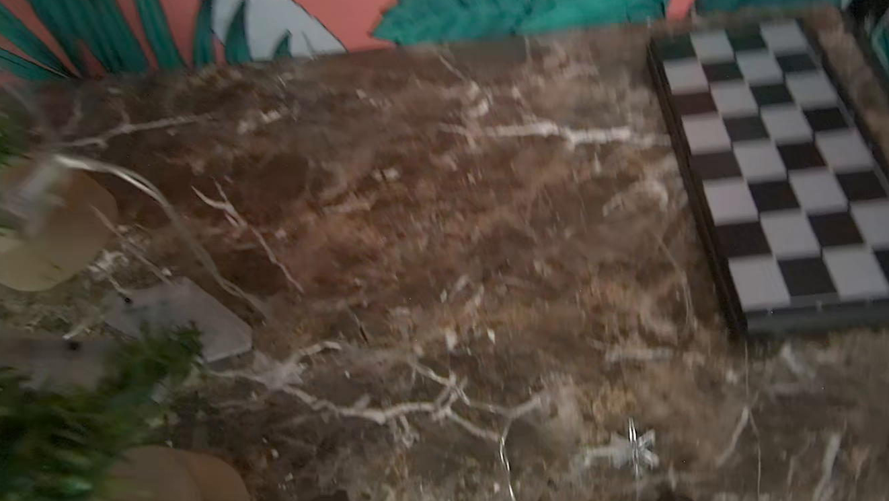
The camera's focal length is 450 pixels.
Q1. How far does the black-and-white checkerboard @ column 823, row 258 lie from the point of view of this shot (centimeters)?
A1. Estimated at 31 centimeters.

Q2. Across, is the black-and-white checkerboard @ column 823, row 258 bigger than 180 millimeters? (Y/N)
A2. N.

